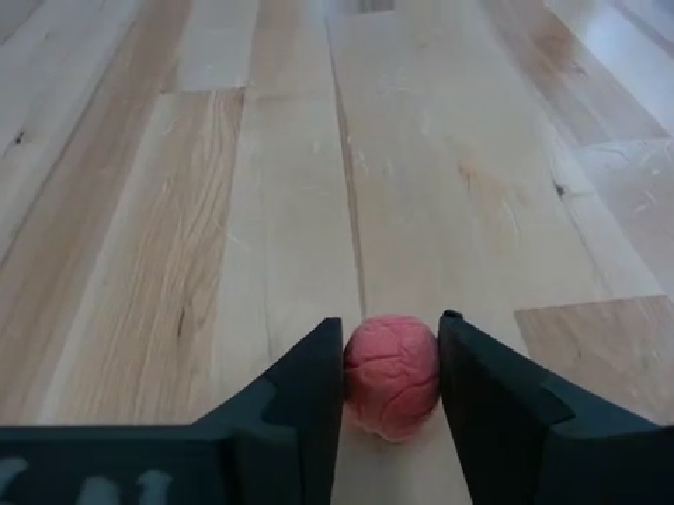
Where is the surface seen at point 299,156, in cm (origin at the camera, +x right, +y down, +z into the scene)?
(-1.5, -4.0, 18.9)

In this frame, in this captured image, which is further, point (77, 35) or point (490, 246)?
point (77, 35)

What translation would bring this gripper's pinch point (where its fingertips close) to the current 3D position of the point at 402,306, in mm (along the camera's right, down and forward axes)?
(7, -4, 27)

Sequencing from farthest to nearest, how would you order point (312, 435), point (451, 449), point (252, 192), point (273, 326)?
1. point (252, 192)
2. point (273, 326)
3. point (451, 449)
4. point (312, 435)

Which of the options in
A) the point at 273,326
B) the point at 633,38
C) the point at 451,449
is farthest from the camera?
the point at 633,38

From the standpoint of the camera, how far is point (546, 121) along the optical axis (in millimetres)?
195

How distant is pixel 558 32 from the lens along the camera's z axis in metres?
0.250

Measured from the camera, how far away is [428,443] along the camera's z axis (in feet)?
0.357

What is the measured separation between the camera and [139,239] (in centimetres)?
16.3

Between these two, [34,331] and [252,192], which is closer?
[34,331]

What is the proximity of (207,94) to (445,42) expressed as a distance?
0.434ft

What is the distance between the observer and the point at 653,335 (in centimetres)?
12.3

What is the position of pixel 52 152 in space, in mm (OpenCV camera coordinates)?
(-126, -44, 203)

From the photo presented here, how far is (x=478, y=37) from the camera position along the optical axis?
0.252 meters

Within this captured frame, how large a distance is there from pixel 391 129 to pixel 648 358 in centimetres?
12.8

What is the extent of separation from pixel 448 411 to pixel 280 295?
65mm

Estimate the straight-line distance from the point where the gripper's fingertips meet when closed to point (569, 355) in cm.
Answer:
5.3

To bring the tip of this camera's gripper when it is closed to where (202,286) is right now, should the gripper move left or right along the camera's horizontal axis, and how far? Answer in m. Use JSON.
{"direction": "left", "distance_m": 0.055}

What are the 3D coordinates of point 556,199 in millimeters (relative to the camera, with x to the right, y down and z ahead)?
(79, -19, 162)

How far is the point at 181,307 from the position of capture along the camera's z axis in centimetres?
14.1

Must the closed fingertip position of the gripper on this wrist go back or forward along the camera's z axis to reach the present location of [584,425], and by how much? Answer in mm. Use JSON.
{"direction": "back", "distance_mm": 53}

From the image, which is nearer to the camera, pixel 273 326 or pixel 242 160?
pixel 273 326

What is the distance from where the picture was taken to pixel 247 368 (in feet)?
0.412

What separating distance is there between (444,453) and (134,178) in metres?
0.155

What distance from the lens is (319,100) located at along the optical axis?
0.715 ft

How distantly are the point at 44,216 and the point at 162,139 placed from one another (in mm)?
58

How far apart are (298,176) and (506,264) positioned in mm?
85
